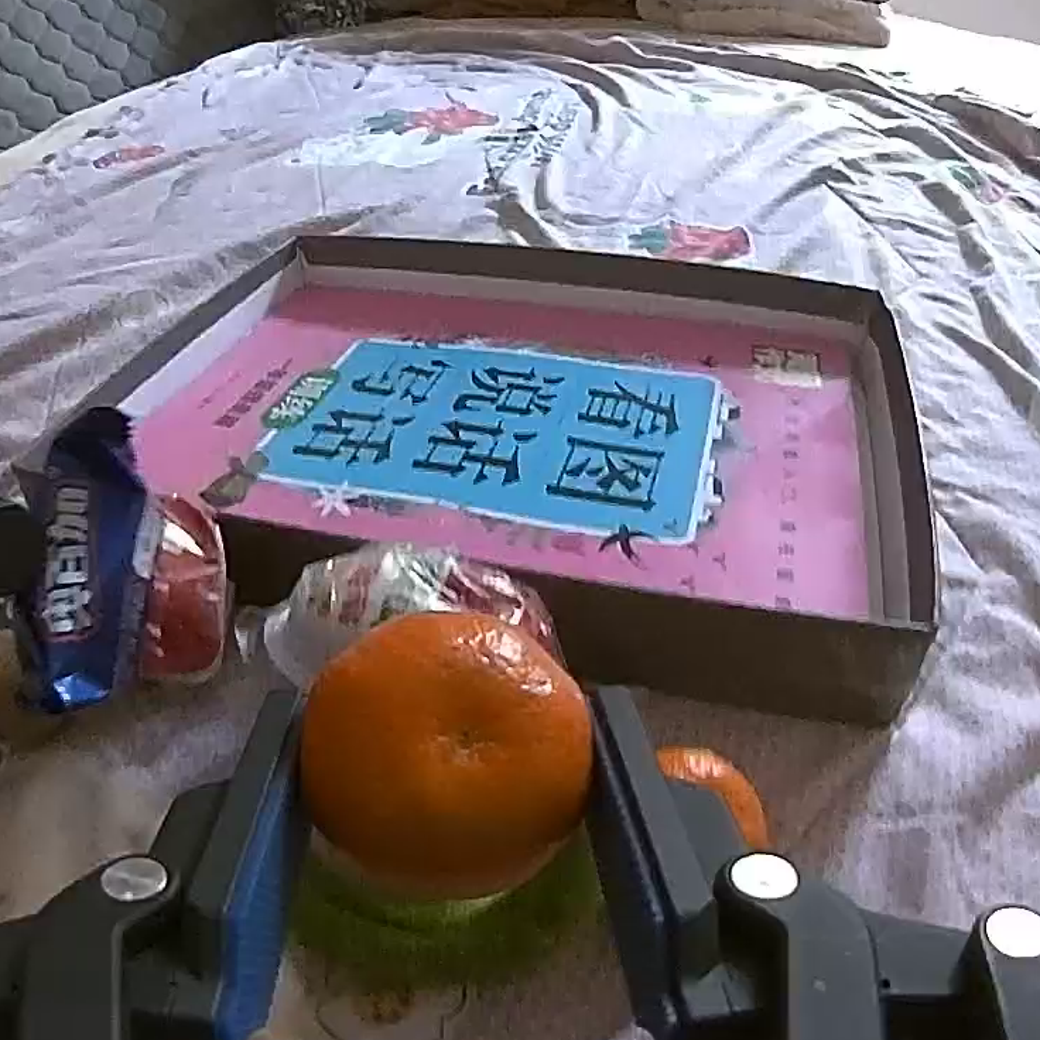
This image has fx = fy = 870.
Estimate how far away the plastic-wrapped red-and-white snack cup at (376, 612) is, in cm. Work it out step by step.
Real size ≈ 6.8 cm
Edges: (263, 626), (534, 593)
Size in the image = √((534 − 263)² + (626 − 593)²) = 273 px
Depth = focal length × real size ÷ size in the image = 870 × 6.8 ÷ 273 = 21.7 cm
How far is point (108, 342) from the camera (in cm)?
41.8
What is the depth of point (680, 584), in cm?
25.6
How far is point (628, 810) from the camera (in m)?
0.09
